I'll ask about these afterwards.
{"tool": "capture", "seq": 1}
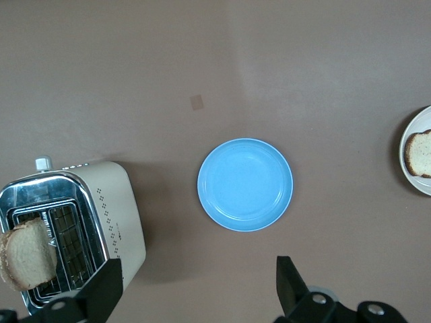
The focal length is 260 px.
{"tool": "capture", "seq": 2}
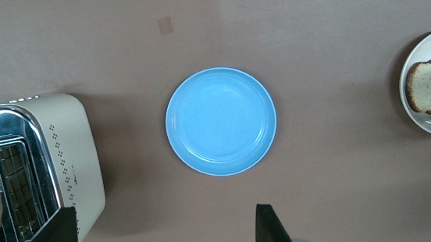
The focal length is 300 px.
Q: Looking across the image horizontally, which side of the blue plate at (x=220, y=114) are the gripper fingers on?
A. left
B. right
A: A.
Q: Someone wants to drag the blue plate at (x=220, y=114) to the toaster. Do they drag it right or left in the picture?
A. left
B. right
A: A.
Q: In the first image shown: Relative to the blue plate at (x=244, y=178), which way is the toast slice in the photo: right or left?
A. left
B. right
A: A.
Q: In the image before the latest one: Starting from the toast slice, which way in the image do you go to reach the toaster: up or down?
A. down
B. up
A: B.
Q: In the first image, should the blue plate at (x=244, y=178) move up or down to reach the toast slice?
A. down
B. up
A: A.
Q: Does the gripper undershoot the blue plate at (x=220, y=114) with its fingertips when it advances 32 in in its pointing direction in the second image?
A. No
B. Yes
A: A.
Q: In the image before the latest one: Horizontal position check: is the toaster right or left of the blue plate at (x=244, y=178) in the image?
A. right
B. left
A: B.
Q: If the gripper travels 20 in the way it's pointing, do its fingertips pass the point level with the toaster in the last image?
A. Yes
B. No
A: A.
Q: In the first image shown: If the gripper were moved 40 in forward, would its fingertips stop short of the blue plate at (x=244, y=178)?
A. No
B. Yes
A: A.
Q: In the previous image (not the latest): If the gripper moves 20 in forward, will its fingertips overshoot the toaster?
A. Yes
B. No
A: A.
